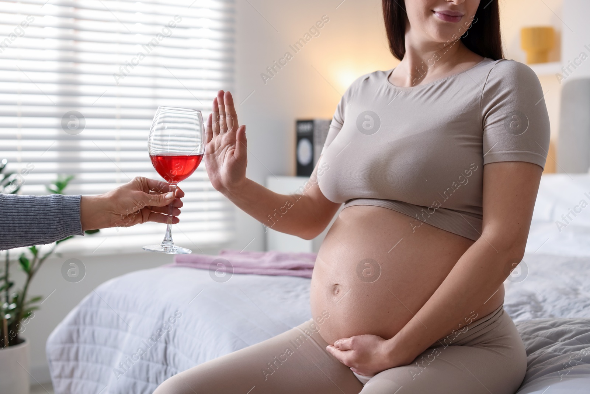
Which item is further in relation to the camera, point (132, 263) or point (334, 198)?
point (132, 263)

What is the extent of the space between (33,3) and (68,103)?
532 millimetres

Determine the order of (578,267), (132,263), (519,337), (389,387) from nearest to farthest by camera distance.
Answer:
(389,387) → (519,337) → (578,267) → (132,263)

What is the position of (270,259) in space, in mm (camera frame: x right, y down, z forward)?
(-103, 256, 2131)

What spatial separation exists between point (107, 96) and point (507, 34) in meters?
2.41

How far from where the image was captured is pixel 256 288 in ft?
5.77

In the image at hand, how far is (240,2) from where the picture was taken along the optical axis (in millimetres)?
3291

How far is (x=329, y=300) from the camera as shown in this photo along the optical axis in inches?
39.9

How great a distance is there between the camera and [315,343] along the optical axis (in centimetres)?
101

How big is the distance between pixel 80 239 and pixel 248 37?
1.62 meters

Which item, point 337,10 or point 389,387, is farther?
point 337,10

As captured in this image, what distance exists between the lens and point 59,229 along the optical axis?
1022 mm

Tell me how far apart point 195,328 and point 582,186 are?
202 centimetres

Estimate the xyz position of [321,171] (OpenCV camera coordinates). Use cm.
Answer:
(6, -6, 115)

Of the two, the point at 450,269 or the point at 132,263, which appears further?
the point at 132,263

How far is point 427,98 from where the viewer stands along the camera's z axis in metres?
1.02

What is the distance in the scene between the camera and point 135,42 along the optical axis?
2959mm

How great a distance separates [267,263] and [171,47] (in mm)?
1665

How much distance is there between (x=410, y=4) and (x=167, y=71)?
88.9 inches

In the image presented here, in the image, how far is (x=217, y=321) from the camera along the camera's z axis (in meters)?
1.48

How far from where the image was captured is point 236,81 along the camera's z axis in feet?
10.9

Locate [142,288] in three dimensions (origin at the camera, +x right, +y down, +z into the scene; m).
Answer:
(-0.56, 0.34, 1.90)

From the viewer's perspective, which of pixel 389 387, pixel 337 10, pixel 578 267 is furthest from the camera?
pixel 337 10
